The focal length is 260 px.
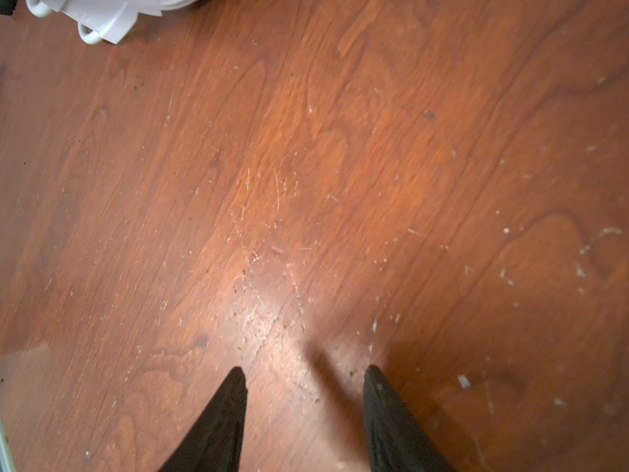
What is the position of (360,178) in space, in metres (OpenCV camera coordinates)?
(0.019, -0.023, 0.114)

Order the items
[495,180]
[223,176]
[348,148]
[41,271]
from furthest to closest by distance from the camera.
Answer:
[41,271] → [223,176] → [348,148] → [495,180]

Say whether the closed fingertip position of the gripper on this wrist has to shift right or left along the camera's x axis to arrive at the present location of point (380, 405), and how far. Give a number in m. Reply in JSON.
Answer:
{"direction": "right", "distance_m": 0.025}

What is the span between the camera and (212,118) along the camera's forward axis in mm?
154

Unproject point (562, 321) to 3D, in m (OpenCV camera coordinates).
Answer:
(0.075, 0.024, 0.084)

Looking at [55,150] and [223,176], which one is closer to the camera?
[223,176]

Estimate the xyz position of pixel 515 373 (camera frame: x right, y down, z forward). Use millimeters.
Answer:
(63, 41, 88)

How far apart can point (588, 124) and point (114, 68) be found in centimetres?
29.1

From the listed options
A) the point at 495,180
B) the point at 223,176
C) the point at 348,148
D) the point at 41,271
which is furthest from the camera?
the point at 41,271

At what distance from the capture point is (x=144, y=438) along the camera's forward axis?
0.15 metres

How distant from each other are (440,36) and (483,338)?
108 millimetres

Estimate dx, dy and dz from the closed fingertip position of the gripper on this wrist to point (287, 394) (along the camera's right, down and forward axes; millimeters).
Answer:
(-7, 17, 22)

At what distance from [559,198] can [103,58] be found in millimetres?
317

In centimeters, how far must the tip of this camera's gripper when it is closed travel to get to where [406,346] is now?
4.1

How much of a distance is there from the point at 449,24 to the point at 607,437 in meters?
0.14

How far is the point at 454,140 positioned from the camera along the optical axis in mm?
101

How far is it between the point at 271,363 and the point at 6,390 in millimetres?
291

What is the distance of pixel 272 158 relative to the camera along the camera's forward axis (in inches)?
5.27

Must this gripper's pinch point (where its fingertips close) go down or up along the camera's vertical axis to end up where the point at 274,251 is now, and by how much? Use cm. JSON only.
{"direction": "up", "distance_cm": 4.2}

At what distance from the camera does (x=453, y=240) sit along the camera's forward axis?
0.10m

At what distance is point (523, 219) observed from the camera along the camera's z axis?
3.56 inches

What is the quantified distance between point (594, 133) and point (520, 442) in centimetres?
9.2

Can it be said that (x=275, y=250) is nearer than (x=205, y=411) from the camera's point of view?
No

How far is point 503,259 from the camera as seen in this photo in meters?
0.09

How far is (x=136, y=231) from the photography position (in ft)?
0.57

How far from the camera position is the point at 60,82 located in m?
0.24
